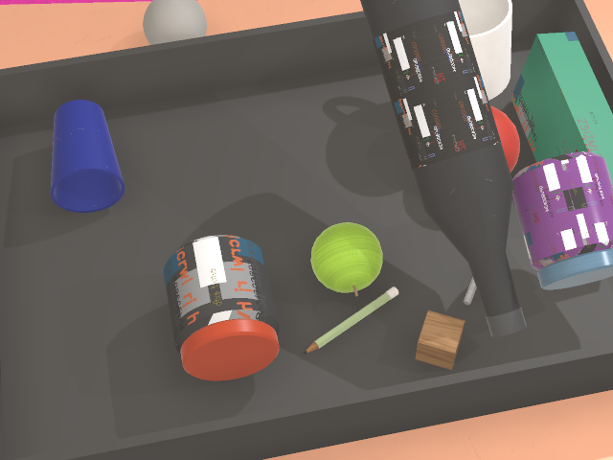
**I'm wondering how far the bottle @ <450, 140> is from the jar @ <567, 218>. A rough figure will do.**
~11 centimeters

**So which is further, pixel <36, 163> or the bottle @ <450, 140>?**
pixel <36, 163>

**how far is it the cube @ <440, 339> to pixel <374, 394>
A rough figure will do.**
~10 centimeters

**What distance is the cube @ <440, 339> from the camera at? A rough figure will do.**
~92 centimeters

**Is the jar @ <567, 218> or is pixel <218, 196> the farther one from the camera?**
pixel <218, 196>

**Which of pixel <526, 145> and pixel <374, 394> is the camera farther from?**
pixel <526, 145>

**ok so pixel <347, 172> and pixel <39, 449>, which one is further away from the camera in this shot**
pixel <347, 172>

